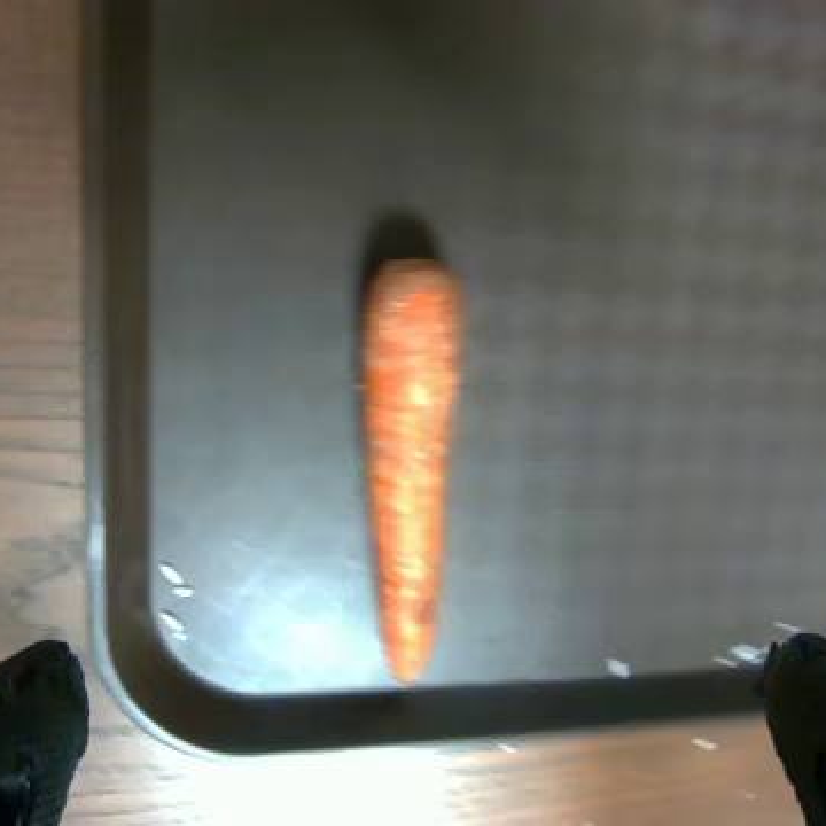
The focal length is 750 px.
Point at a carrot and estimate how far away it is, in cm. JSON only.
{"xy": [411, 310], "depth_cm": 19.6}
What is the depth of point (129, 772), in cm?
23.2
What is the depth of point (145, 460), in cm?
21.1
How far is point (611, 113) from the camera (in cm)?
21.9
